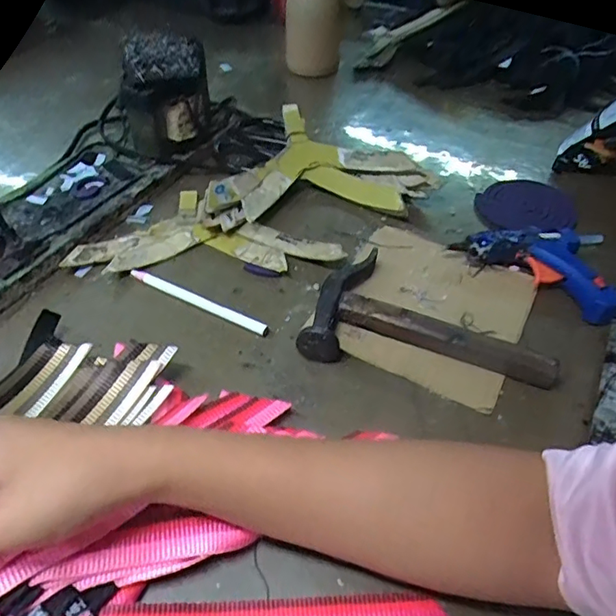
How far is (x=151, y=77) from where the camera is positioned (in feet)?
1.67

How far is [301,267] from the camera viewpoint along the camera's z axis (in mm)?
472

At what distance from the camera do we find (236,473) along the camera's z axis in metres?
0.26

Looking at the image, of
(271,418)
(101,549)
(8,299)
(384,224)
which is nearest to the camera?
(101,549)

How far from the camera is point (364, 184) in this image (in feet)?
1.80

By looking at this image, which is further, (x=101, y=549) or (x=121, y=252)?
(x=121, y=252)

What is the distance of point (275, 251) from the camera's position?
1.586 ft

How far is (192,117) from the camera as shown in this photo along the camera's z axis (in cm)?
55.2

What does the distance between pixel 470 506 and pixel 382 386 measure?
5.57 inches

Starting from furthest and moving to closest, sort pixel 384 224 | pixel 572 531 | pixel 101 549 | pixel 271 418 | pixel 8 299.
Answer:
pixel 384 224 → pixel 8 299 → pixel 271 418 → pixel 101 549 → pixel 572 531

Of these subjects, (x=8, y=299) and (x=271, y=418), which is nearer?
(x=271, y=418)

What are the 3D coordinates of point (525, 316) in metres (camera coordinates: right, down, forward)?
(0.180, 0.007, 0.432)

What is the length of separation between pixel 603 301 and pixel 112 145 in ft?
1.67

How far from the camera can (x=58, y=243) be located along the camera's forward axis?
0.47 m

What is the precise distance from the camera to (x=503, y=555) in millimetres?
251

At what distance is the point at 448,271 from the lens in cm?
46.9

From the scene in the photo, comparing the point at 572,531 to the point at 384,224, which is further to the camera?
the point at 384,224

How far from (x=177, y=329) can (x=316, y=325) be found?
0.12 metres

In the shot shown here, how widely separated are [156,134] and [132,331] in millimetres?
234

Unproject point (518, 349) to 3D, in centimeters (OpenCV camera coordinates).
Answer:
(15.4, 3.1, 38.2)

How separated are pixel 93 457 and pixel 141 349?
0.442 ft

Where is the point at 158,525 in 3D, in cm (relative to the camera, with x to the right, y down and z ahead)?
(-8.3, 12.1, 29.1)

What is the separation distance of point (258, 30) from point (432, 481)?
90.3 centimetres
